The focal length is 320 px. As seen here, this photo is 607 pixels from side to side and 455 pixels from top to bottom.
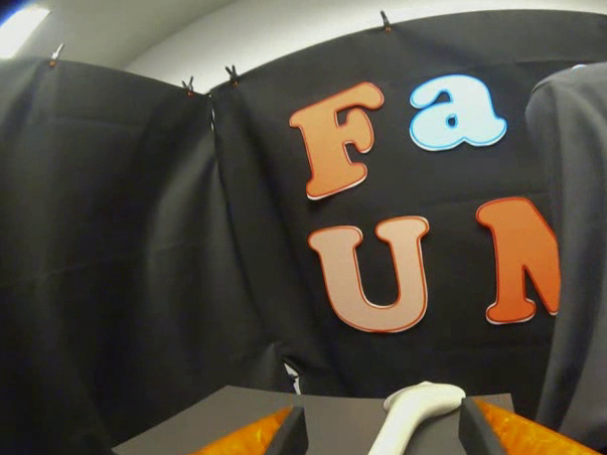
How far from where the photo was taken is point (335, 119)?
0.85 m

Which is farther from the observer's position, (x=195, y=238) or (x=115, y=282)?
(x=195, y=238)

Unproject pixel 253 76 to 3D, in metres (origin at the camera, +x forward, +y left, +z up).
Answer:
(0.980, 0.201, 0.589)

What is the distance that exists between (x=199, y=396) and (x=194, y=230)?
1.720ft

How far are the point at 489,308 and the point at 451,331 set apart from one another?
0.12 metres

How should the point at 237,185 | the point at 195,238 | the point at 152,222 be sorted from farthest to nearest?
the point at 237,185
the point at 195,238
the point at 152,222

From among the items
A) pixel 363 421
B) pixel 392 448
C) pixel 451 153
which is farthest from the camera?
pixel 451 153

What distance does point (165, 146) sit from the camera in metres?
0.85

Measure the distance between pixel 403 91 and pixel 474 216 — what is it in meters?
0.42

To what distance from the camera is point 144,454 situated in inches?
11.84

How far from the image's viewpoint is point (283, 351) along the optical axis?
1.00 metres

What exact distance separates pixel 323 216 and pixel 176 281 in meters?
0.45

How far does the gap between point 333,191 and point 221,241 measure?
1.231ft

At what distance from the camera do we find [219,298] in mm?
908

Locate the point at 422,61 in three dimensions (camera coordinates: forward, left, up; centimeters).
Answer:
(72.7, -28.1, 52.9)

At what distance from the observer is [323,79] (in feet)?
2.85

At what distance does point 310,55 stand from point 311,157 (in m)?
0.40

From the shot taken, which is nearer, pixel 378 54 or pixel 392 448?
pixel 392 448

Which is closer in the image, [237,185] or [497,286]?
[497,286]

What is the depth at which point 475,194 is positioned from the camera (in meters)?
0.66

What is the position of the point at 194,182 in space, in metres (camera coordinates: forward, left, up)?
(0.927, 0.330, 0.158)

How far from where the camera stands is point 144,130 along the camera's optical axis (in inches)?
30.80

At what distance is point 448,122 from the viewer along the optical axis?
695mm
